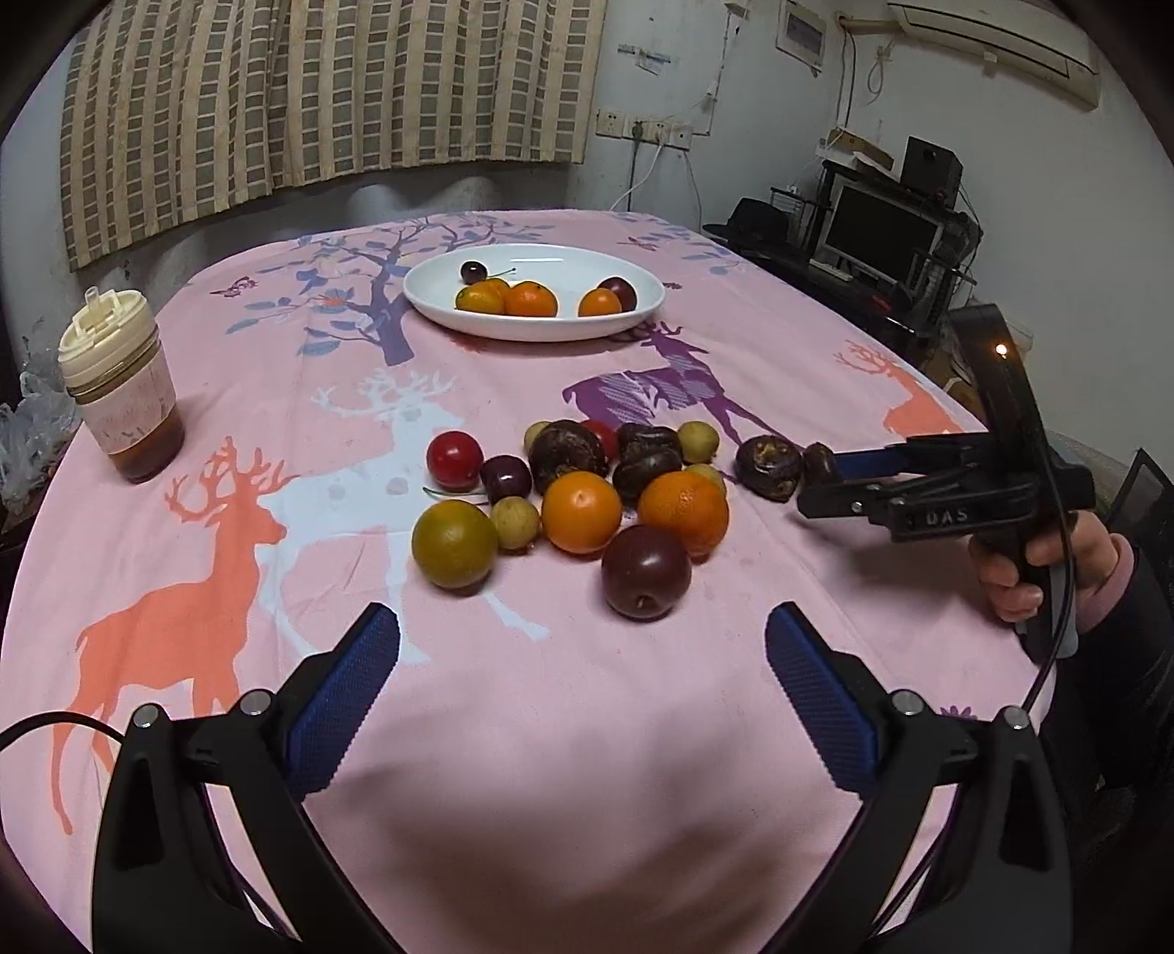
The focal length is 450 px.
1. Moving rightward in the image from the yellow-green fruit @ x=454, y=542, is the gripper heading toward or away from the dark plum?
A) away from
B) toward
B) toward
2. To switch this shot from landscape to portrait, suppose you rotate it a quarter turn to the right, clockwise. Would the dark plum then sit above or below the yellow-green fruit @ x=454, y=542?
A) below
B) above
A) below
